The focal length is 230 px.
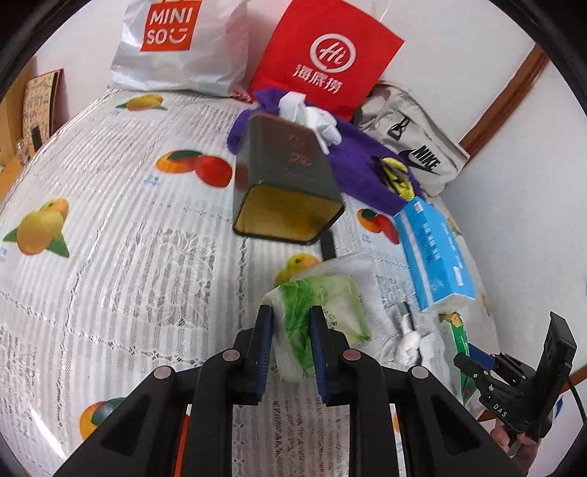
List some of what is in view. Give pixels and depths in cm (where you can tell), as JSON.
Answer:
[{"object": "dark tin box", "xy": [290, 183], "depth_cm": 15.3}, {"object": "purple towel", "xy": [367, 172]}, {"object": "Miniso bag", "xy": [176, 40]}, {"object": "small green-and-white tissue pack", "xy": [330, 304], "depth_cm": 13.7}]

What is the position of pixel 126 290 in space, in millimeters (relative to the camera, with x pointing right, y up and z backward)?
(-111, -24, -123)

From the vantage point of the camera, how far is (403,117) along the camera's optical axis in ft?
1.276

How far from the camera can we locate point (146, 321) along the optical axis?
0.120 meters

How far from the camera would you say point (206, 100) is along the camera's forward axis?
29.2 cm

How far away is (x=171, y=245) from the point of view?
15.6 centimetres

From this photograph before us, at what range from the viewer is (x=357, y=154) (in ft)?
1.297

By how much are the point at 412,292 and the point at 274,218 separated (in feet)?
0.669

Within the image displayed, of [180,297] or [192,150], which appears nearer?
[180,297]

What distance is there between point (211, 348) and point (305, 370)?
0.064m

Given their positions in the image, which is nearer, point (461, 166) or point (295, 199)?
point (295, 199)

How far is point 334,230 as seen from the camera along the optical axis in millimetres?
249

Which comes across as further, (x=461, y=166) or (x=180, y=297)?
(x=461, y=166)

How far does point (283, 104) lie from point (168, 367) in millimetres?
342

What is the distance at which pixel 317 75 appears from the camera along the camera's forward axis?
0.327 meters

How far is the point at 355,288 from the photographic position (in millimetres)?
156

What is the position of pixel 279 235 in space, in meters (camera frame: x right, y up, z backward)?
(-0.009, 0.017, -0.198)

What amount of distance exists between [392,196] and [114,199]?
34.0 centimetres
